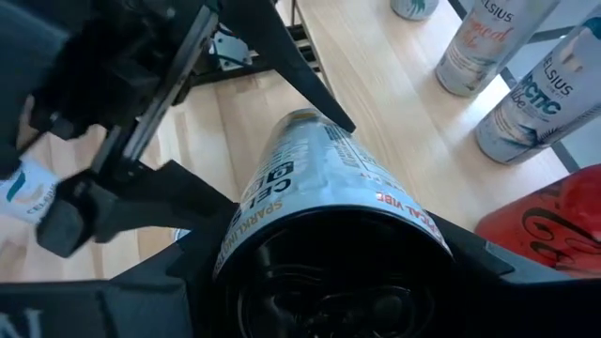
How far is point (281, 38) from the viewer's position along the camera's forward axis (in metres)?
0.12

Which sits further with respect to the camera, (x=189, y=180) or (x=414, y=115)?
(x=414, y=115)

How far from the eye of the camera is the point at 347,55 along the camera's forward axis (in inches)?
13.91

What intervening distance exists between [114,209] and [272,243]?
0.338 ft

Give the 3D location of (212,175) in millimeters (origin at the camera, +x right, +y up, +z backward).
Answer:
(-123, -13, -439)

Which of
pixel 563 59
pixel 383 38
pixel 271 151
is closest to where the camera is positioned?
pixel 271 151

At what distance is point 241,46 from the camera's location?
0.51 meters

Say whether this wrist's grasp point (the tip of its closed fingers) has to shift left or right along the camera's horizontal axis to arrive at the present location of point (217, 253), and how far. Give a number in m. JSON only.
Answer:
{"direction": "left", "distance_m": 0.030}

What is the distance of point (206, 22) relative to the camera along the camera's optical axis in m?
0.13

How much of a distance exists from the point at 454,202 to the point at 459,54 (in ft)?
0.47

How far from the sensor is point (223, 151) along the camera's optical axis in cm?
45.7

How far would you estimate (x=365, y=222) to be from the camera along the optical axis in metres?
0.07

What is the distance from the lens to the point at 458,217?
272mm

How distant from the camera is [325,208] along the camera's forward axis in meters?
0.06

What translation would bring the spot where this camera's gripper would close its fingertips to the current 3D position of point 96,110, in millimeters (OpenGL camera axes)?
(-92, 41, -13)

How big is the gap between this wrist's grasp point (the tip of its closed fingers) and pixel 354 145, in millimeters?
29

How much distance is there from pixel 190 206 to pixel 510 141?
270 mm

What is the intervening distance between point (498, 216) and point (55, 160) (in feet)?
1.80

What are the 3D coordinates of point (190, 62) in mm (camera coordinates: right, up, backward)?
(-49, 47, -138)

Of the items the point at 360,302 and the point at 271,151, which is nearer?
the point at 360,302

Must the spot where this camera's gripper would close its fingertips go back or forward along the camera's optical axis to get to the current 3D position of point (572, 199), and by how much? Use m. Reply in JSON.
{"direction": "forward", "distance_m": 0.058}

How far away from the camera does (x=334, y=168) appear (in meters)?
0.08

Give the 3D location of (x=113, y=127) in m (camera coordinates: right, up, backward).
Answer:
(-0.082, 0.017, -0.134)

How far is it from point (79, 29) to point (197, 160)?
14.37 inches

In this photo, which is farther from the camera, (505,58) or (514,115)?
(505,58)

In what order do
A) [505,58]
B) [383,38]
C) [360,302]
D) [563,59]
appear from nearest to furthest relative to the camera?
[360,302]
[563,59]
[505,58]
[383,38]

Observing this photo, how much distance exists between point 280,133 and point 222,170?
1.035 feet
